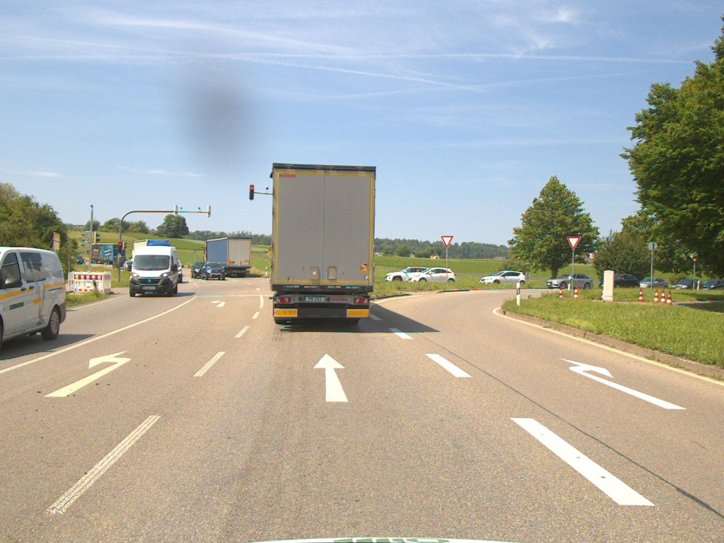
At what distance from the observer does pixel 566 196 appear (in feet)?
245

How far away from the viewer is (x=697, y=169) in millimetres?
34043

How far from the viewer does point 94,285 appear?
131 feet

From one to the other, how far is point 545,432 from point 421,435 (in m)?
1.26

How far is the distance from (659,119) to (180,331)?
25.9 meters

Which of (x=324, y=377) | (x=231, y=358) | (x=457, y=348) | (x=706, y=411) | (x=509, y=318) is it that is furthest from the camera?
(x=509, y=318)

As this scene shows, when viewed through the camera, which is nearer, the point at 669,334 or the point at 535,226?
the point at 669,334

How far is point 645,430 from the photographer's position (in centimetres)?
747

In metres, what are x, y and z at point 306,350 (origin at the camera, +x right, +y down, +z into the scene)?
(-1.08, 1.44, 14.10)

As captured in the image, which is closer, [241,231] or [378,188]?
[378,188]

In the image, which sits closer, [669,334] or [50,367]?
[50,367]

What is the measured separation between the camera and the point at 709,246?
32619 millimetres

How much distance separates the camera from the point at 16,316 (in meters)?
13.1

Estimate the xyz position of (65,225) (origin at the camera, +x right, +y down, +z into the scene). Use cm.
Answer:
(-2899, -433, 7115)

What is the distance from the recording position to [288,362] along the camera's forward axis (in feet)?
40.4

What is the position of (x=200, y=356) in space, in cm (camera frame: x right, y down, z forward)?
(-281, 141, 1266)

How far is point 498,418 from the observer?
7.78 metres

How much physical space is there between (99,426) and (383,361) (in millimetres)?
6255

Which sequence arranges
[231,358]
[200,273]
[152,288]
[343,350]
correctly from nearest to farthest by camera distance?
[231,358]
[343,350]
[152,288]
[200,273]

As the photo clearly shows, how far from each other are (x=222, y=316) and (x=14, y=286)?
9.97m

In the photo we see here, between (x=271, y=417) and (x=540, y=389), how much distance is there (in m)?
4.07

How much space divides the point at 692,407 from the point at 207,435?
571 centimetres

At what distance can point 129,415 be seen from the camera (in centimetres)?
756
